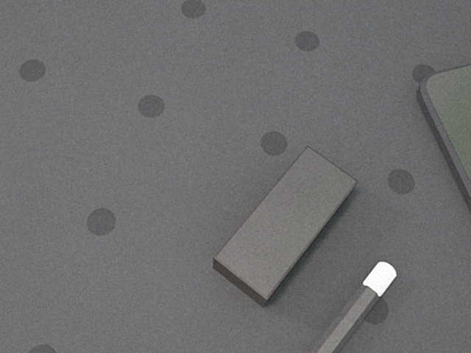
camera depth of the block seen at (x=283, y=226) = 8.4 inches
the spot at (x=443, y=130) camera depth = 9.5 inches
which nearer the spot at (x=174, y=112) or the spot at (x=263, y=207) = the spot at (x=263, y=207)
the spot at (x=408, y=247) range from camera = 9.1 inches
